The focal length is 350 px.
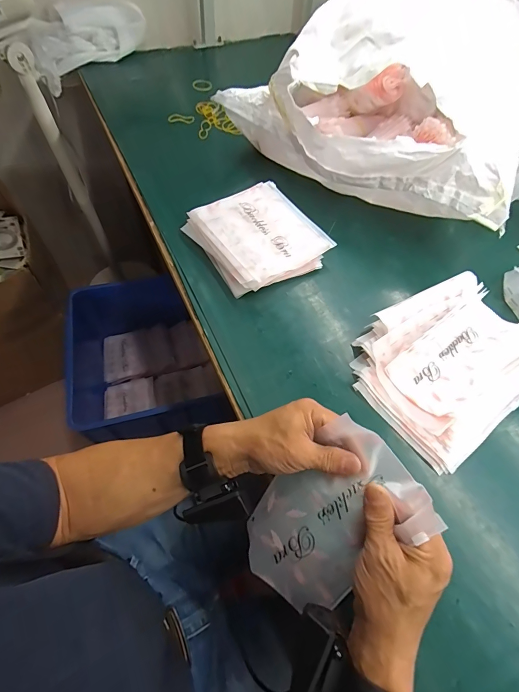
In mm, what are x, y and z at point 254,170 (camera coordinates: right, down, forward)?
(-10, -380, 753)

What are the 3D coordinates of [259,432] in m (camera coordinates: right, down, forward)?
(0.000, 0.085, 0.342)

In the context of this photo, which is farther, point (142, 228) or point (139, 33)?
point (142, 228)

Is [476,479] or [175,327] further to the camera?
[175,327]

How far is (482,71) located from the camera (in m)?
0.556

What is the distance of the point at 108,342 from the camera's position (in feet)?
4.328

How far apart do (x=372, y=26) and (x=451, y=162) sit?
251 millimetres

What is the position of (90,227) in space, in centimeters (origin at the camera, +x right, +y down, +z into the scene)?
(-68.7, -48.1, 140.8)

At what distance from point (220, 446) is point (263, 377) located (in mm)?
141

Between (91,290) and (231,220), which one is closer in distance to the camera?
(231,220)

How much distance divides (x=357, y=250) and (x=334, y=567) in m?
0.557

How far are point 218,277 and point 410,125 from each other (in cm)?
50.8

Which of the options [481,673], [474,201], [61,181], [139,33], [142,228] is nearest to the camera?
[481,673]

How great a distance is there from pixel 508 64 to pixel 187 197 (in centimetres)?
64.1

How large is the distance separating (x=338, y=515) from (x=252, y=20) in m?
1.331

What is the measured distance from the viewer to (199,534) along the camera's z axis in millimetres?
528

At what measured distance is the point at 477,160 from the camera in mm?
502

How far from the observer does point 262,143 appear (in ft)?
2.266

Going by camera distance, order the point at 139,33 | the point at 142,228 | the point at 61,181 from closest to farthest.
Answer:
the point at 139,33 < the point at 61,181 < the point at 142,228

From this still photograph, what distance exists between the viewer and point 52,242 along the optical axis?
1448 millimetres

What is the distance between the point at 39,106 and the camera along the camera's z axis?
33.08 inches

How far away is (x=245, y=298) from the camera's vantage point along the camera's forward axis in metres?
0.538

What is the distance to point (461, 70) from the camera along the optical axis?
20.99 inches
